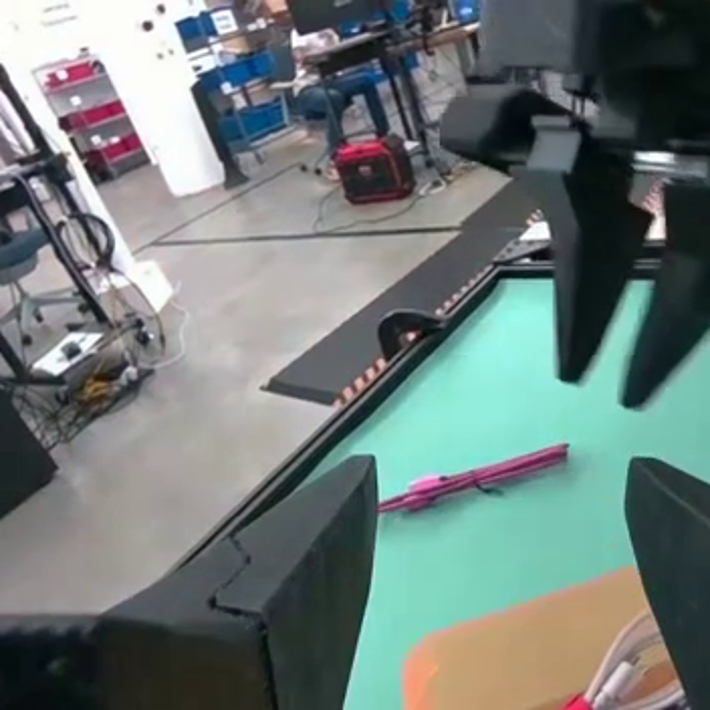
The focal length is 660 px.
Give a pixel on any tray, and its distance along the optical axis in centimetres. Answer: (491, 658), 33.4 centimetres
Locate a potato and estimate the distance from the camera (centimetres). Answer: Not in view
